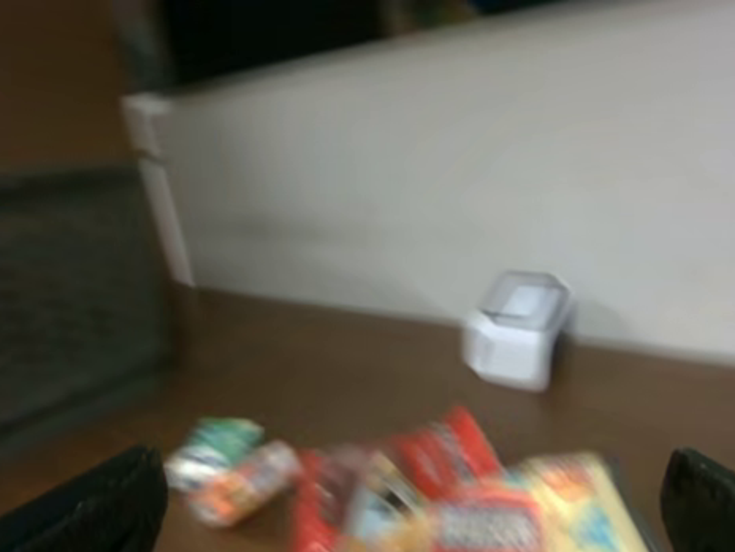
[request] Estimate the left/right move needed to align the gripper with the red bag seen at (442,454). Report lengths in cm.
[reply] right: 2.3cm
[request] How far forward until the jaws are level with the red bag seen at (442,454)? Report lengths in cm.
[reply] 24.5cm
